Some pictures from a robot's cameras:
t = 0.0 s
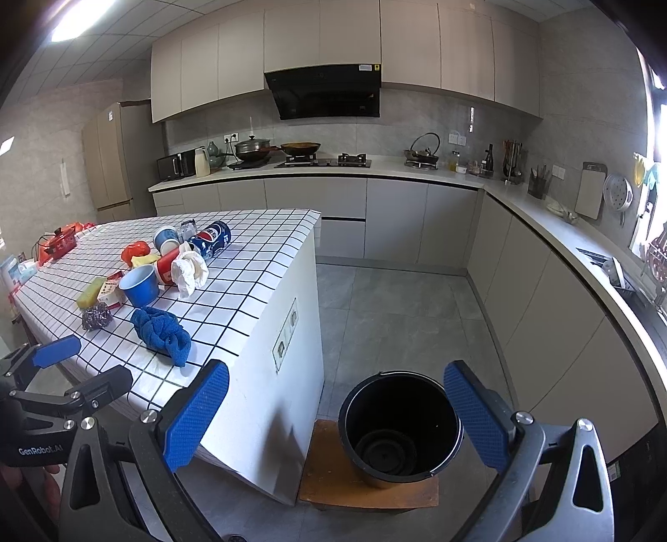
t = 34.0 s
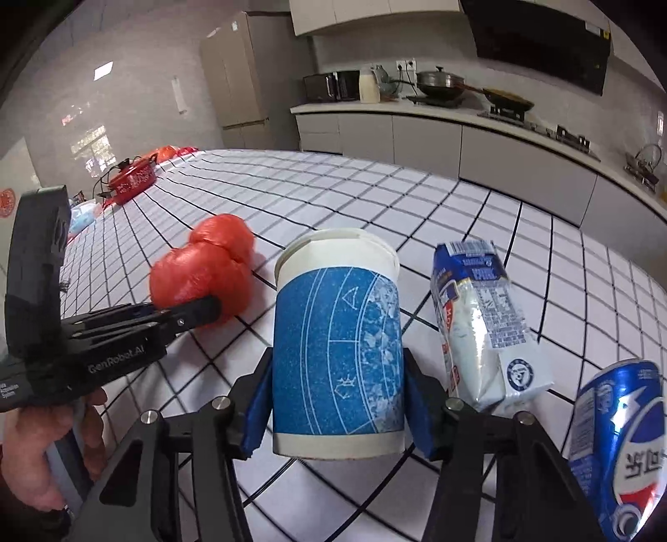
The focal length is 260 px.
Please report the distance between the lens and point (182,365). 0.5 feet
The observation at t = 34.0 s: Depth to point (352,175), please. 1.1 feet
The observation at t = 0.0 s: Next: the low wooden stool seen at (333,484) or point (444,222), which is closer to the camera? the low wooden stool seen at (333,484)
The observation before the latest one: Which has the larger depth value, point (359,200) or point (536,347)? point (359,200)
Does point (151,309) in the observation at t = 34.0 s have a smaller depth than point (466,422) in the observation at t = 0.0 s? nope
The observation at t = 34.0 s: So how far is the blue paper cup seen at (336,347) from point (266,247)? 0.6 feet
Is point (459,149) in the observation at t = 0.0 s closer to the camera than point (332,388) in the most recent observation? nope
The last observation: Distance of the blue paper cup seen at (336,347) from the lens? 0.3 feet
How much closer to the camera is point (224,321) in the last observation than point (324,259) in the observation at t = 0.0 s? 6.1 feet
